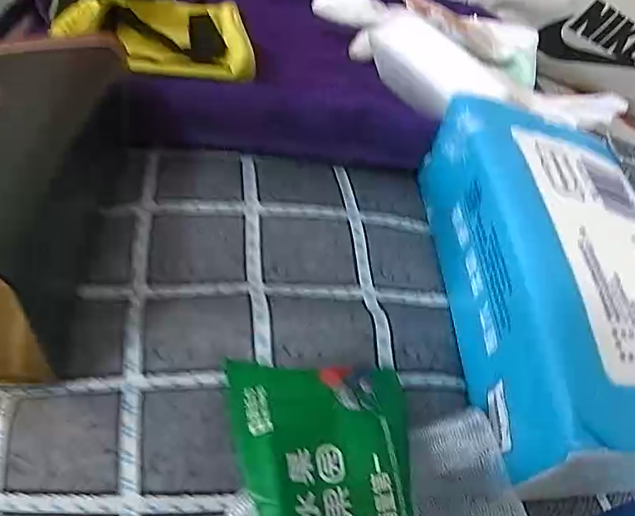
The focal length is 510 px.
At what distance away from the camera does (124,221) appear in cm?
19.2

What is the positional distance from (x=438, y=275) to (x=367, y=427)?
0.288 ft

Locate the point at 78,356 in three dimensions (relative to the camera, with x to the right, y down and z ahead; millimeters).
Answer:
(-78, 28, 151)

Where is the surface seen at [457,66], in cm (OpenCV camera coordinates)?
(6.6, -9.8, 23.3)

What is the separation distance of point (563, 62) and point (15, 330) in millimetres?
449

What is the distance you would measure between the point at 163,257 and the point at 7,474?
0.094 meters

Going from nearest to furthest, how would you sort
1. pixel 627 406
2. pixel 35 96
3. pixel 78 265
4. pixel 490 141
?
pixel 627 406
pixel 35 96
pixel 78 265
pixel 490 141

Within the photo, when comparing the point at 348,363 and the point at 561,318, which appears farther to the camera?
the point at 348,363

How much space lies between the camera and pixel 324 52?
1.018 feet

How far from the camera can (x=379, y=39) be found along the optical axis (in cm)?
25.6

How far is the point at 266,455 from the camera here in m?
0.134

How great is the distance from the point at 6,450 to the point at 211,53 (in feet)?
0.662

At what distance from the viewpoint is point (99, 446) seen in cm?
13.3

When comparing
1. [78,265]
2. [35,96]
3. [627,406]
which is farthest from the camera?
[78,265]

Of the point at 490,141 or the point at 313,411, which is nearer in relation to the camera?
the point at 313,411

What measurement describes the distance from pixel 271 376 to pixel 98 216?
0.092 meters

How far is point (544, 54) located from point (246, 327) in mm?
374

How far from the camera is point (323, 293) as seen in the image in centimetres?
18.9

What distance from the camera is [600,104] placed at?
0.230m

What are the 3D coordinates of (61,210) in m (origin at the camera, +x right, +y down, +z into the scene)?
(-0.073, -0.018, 0.136)

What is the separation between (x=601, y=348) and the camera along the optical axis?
129 millimetres

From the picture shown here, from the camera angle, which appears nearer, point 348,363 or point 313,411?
point 313,411

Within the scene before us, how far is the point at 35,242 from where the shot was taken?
4.63 inches
